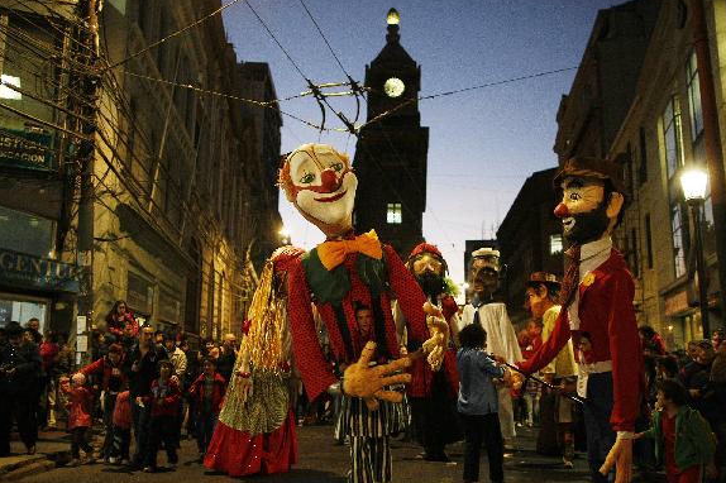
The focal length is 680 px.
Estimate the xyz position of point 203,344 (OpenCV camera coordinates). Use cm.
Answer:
(-331, 213, 1396)

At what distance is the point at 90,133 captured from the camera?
1243 centimetres

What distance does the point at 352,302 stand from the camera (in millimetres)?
4059

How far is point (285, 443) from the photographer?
8.23 meters

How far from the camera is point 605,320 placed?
370 cm

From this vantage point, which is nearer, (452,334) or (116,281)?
(452,334)

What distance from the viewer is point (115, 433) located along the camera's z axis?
9.53 m

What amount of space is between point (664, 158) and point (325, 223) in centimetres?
2028

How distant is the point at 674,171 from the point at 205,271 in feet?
60.9

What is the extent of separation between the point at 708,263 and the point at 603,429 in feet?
50.2

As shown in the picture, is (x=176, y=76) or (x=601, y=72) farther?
(x=601, y=72)

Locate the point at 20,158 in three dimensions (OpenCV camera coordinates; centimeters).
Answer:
(-676, -164, 1329)

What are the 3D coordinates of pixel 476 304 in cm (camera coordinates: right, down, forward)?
(128, 71, 768)

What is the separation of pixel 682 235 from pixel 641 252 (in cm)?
578

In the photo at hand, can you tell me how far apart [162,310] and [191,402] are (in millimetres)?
9262

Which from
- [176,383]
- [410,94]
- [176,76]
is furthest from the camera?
[410,94]

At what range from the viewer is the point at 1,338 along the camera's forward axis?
10.1 metres

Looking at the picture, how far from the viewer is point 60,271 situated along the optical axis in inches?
530

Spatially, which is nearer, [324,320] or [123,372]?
[324,320]

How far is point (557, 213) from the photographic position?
4.05 meters

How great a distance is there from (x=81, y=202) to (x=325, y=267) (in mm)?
10741

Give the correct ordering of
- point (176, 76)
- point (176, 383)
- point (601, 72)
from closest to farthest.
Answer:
1. point (176, 383)
2. point (176, 76)
3. point (601, 72)

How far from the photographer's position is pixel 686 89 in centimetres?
1873
